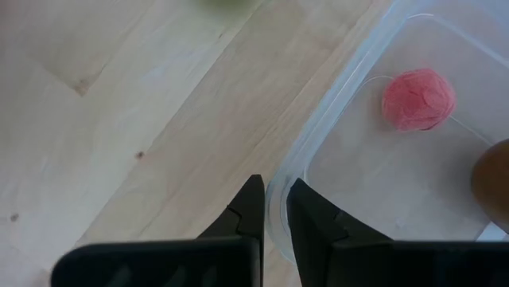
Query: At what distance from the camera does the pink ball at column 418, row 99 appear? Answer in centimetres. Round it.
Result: 12 cm.
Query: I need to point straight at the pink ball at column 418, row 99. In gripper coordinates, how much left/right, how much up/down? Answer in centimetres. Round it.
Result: Right 7 cm / up 4 cm.
